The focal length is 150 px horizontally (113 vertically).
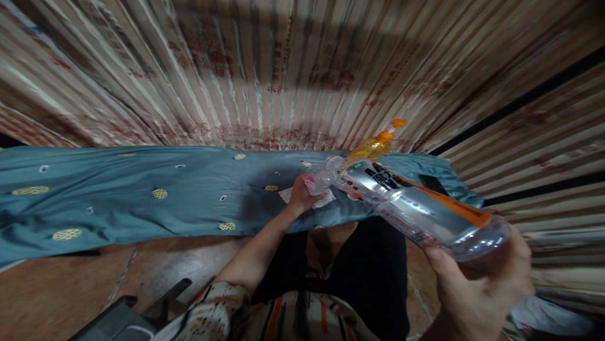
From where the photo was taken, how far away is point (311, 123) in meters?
1.024

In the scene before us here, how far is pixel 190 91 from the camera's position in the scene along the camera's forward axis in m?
0.769

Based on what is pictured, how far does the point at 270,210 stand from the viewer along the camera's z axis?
1.396 feet

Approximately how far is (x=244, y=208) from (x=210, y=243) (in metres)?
0.523

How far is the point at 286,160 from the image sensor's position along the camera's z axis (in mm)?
564

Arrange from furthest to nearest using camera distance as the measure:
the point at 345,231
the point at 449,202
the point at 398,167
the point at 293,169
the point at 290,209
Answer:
the point at 345,231, the point at 398,167, the point at 293,169, the point at 290,209, the point at 449,202

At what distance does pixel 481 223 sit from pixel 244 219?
0.416m

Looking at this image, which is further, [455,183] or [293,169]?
[455,183]

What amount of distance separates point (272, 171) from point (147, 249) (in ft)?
2.511

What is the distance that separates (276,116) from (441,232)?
103.7 centimetres

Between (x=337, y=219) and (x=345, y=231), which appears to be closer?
(x=337, y=219)

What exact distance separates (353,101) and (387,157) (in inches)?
19.67

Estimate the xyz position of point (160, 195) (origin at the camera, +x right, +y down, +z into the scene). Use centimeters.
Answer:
(-36.7, 7.4, 40.6)

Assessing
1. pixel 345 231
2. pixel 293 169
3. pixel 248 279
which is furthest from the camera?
pixel 345 231

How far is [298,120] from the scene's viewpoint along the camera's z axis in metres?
1.021

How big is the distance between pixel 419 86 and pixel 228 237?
1488mm

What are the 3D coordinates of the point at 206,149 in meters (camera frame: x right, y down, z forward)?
(-0.323, -0.116, 0.534)

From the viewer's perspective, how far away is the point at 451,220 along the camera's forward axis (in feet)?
0.505

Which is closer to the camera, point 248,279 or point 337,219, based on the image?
point 248,279

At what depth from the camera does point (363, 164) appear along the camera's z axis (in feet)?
0.752

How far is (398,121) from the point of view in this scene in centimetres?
35.4

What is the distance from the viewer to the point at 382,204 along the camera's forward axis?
7.83 inches

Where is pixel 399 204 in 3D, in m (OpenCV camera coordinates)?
(0.123, 0.048, 0.183)
